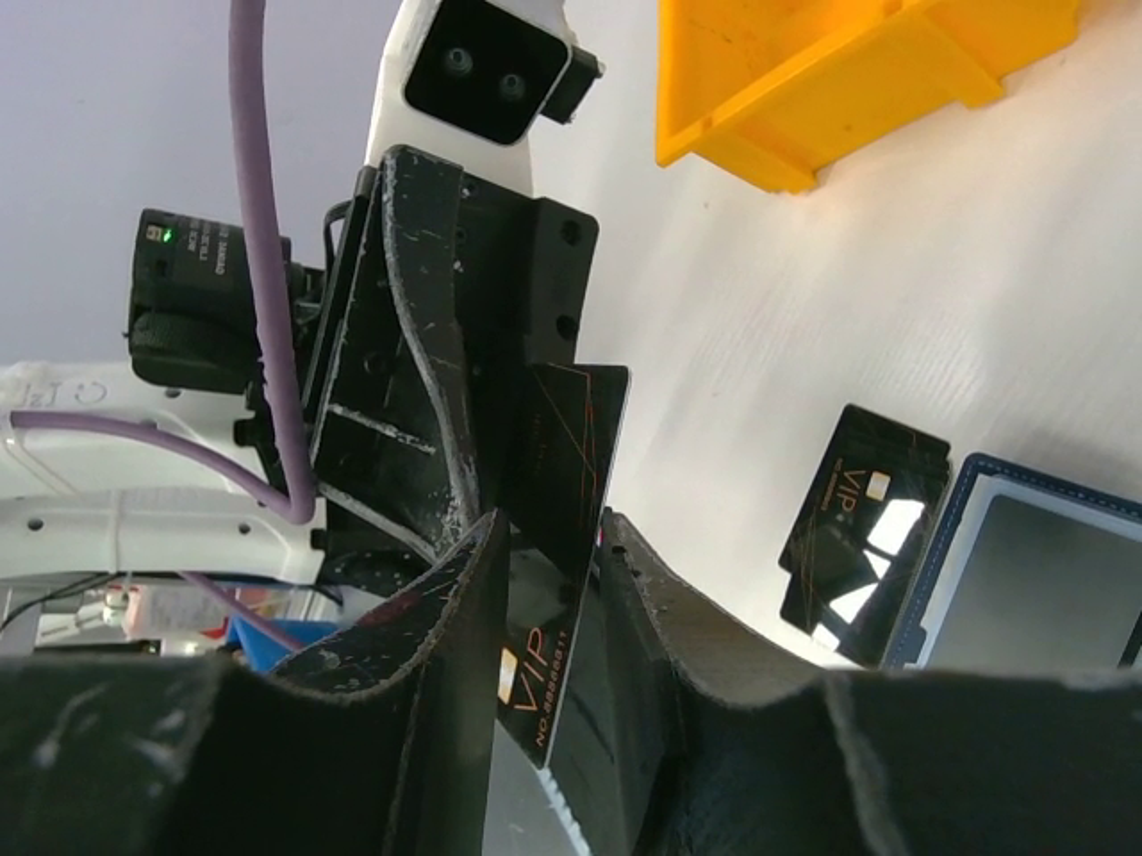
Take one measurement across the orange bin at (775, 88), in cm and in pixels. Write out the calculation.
True span ≈ 14.7 cm
Opposite edges: (659, 96), (1000, 96)
Span in the image = 1000 - 659 = 341 px
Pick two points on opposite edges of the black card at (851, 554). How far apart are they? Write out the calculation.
True span ≈ 10.2 cm
Opposite edges: (818, 639), (902, 425)
Span in the image = √((902 - 818)² + (639 - 425)²) = 230 px
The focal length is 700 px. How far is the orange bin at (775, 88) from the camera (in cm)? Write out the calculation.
Distance from the camera = focal length × true span / span in the image = 700 × 14.7 / 341 = 30.2 cm
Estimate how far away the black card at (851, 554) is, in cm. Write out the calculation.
Distance from the camera = focal length × true span / span in the image = 700 × 10.2 / 230 = 31.0 cm
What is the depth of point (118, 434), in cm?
30.1
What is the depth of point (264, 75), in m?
0.595
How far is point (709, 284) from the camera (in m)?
0.409
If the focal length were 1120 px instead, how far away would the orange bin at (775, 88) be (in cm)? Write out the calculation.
Distance from the camera = focal length × true span / span in the image = 1120 × 14.7 / 341 = 48.3 cm
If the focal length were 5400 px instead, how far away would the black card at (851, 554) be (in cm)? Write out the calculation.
Distance from the camera = focal length × true span / span in the image = 5400 × 10.2 / 230 = 239.5 cm
